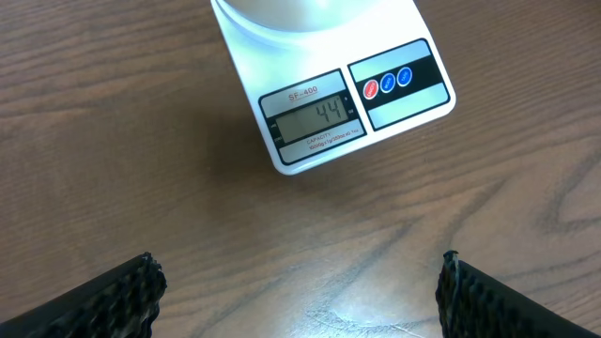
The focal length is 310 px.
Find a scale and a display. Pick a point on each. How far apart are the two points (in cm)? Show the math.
Scale: at (347, 84), depth: about 23.1 cm
Display: at (324, 114), depth: about 22.8 cm
Gap in the image plane: about 3.0 cm
Depth gap = 23.1 - 22.8 = 0.3 cm
Distance = sqrt(gap in the image plane^2 + depth gap^2) = sqrt(3.0^2 + 0.3^2) = 3.0 cm
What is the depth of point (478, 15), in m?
0.268
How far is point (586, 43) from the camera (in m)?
0.266
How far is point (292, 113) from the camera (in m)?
0.225
